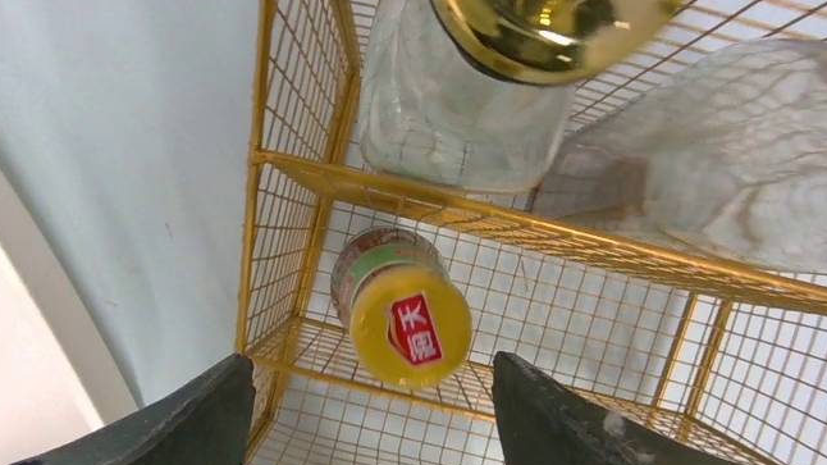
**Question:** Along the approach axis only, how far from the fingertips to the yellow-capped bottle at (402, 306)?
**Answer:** About 0.4 in along the axis.

